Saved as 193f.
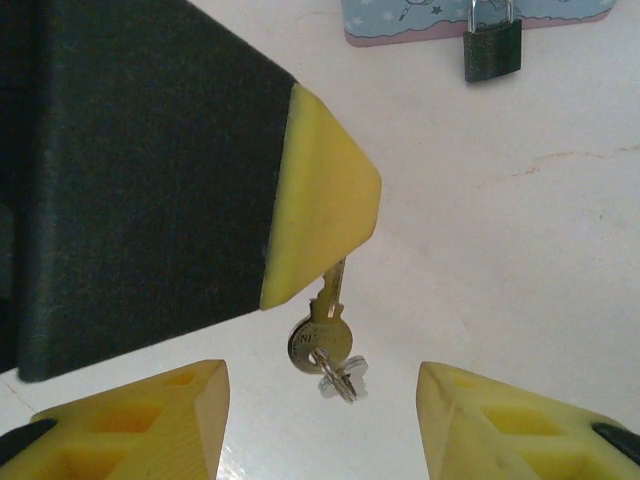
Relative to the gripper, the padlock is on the right.
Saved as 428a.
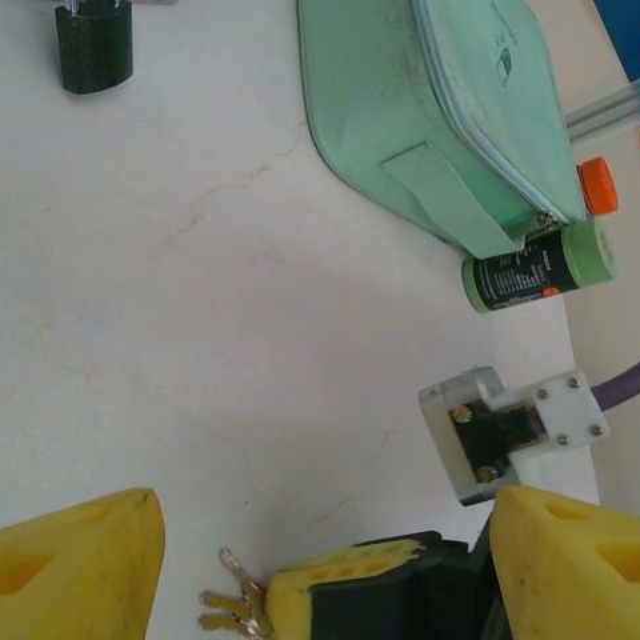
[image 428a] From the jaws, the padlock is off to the left as seen in the photo.
